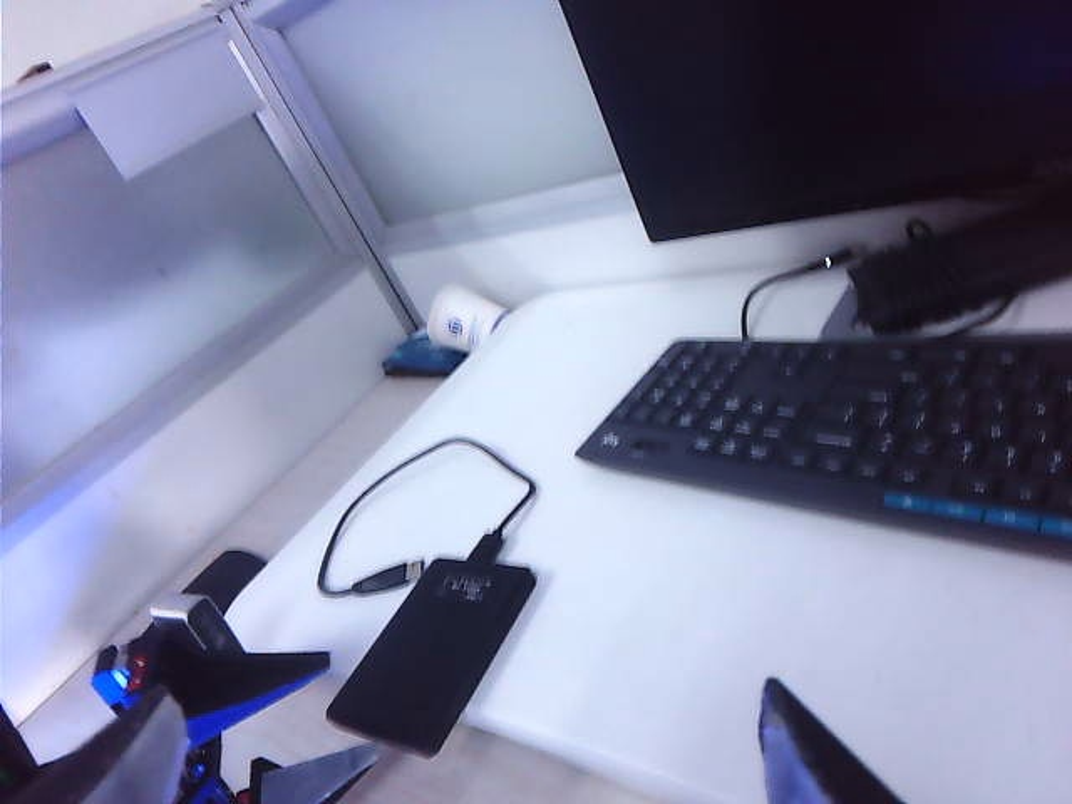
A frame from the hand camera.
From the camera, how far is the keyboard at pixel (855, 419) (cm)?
42.6
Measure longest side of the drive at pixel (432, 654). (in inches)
4.7
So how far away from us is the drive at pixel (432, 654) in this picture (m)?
0.430
